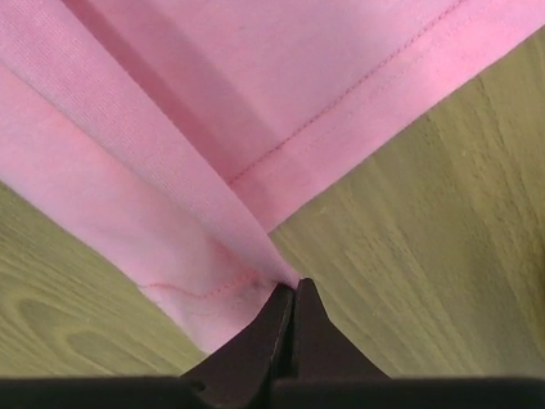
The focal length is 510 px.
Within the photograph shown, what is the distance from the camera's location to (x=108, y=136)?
0.498 feet

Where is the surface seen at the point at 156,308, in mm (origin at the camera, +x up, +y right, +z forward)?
(-40, -45, 199)

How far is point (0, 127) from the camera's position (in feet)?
0.486

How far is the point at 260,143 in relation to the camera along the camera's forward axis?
162 mm

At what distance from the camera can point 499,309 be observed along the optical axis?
23.4 cm

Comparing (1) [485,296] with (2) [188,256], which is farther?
(1) [485,296]

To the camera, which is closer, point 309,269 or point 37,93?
point 37,93

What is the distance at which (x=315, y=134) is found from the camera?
0.163 meters

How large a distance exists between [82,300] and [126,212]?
0.153ft

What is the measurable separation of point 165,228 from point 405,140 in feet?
0.281

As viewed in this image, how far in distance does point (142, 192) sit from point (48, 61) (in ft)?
0.148

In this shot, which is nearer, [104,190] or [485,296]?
[104,190]

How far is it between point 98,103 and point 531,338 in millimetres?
234

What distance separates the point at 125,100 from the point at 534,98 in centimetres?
13.3

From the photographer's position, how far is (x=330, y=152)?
6.59 inches

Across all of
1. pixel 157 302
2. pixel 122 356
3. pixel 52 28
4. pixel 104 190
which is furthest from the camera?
pixel 122 356

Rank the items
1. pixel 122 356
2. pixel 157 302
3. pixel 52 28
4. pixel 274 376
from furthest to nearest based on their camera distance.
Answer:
pixel 122 356
pixel 157 302
pixel 52 28
pixel 274 376

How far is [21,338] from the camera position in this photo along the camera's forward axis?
19.8cm

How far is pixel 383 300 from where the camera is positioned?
8.54 inches

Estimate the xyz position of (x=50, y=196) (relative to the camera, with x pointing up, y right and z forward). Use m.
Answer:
(0.002, -0.068, 0.161)

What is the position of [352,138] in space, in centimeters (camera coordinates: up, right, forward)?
(2.2, 2.6, 16.5)

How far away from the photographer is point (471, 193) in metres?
0.189

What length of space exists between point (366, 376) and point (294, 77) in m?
0.097
